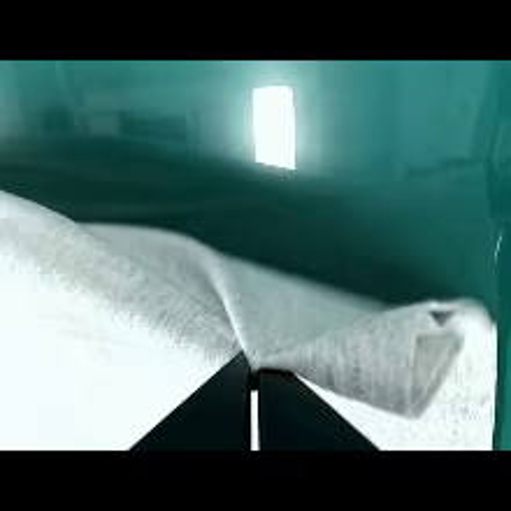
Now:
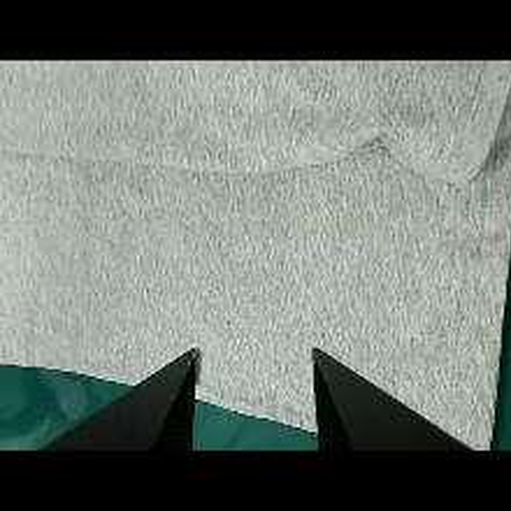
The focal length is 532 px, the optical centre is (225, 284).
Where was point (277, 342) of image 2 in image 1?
hidden
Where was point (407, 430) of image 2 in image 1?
on the gripper
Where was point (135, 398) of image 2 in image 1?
on the gripper
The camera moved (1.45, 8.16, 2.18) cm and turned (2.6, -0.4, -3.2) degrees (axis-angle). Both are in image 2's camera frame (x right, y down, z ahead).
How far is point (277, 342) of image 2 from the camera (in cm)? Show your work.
Match in image 1: hidden, so can't triangulate
Depth by eye ≈ 33.7 cm
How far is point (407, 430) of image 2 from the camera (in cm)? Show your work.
Match in image 1: it moves with the camera, so can't triangulate
Depth by eye ≈ 10.9 cm
